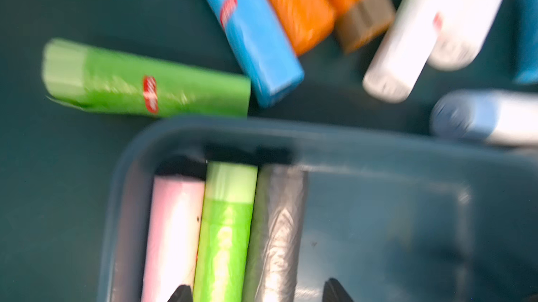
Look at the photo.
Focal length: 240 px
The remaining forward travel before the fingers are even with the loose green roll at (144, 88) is 11 centimeters.
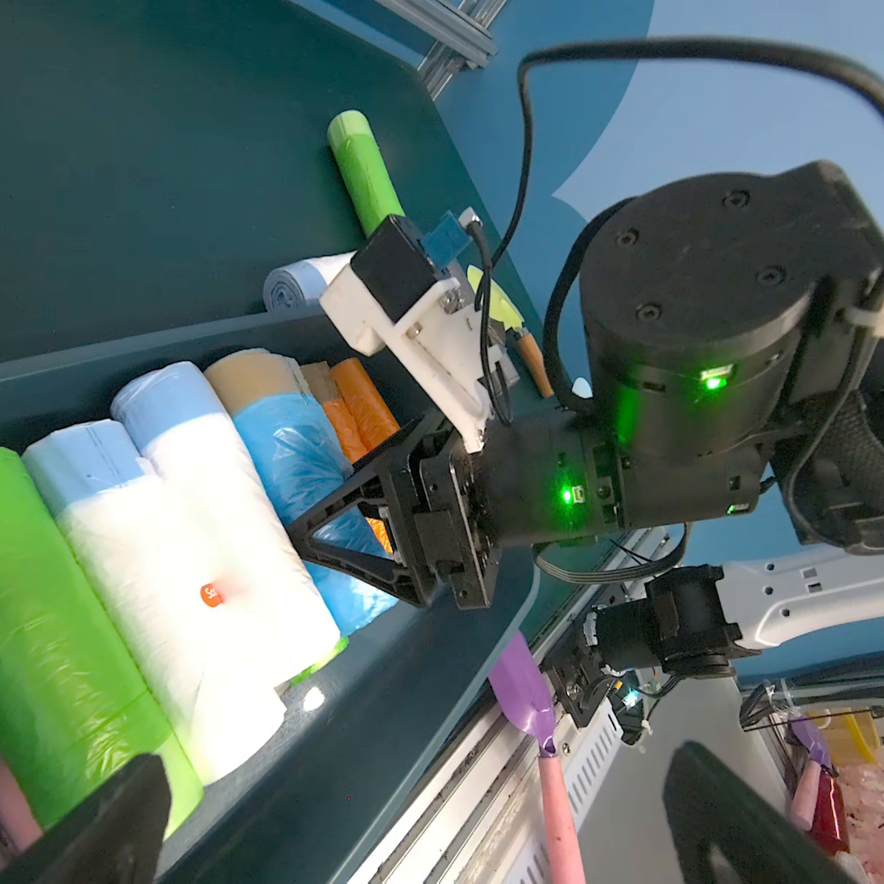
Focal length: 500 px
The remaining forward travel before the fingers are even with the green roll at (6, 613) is 6 centimeters.
